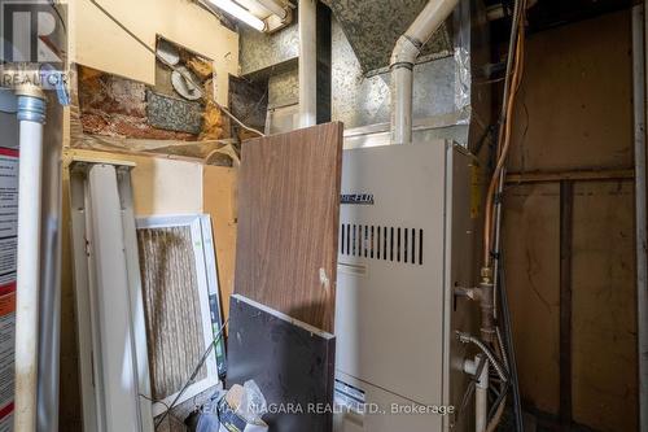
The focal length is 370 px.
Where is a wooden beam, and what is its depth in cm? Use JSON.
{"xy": [567, 300], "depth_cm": 143.9}
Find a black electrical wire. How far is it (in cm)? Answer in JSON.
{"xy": [193, 374], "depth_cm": 132.7}
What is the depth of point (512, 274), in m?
1.555
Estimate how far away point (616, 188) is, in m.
1.361
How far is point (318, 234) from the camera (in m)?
0.926
